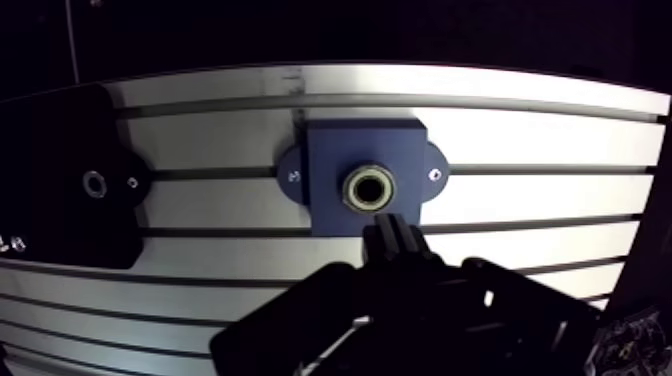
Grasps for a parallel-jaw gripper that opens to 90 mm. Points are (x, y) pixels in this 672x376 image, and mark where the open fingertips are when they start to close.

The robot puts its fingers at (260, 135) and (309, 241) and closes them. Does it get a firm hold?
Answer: No

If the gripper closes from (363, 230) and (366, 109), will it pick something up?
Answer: Yes

